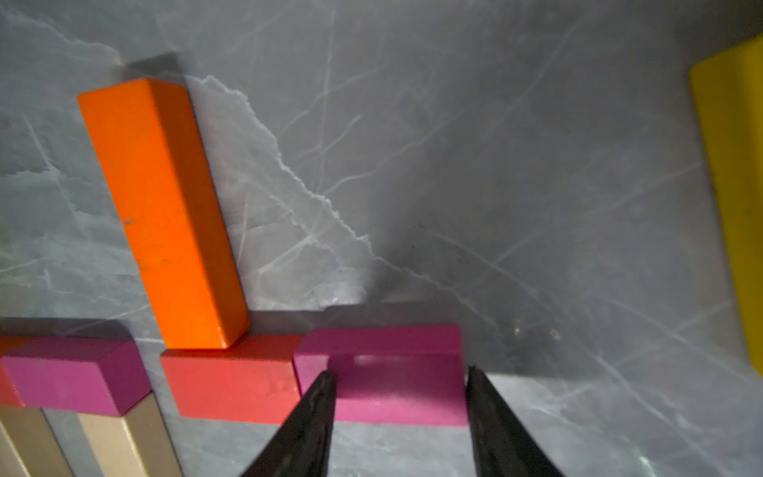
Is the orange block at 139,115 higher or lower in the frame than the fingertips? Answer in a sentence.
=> The orange block at 139,115 is higher in the frame.
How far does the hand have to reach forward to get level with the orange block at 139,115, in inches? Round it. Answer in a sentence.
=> In the gripper's forward direction, the gap from the tips to the orange block at 139,115 measures 1 in.
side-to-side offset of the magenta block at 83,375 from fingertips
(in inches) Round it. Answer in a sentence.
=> With respect to the gripper tips, the lateral displacement of the magenta block at 83,375 is 5 in left.
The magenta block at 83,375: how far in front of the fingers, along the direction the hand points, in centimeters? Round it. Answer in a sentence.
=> Moving straight along its axis, the tool tip reaches the level of the magenta block at 83,375 after 2 cm.
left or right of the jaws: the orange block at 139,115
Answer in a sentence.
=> To bring the tool in line with the orange block at 139,115, nudge it left.
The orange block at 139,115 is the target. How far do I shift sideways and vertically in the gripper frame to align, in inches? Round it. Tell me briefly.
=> Move 3 in left and 3 in up.
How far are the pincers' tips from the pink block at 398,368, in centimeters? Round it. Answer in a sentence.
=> The distance from the fingertips to the pink block at 398,368 is 1 cm.
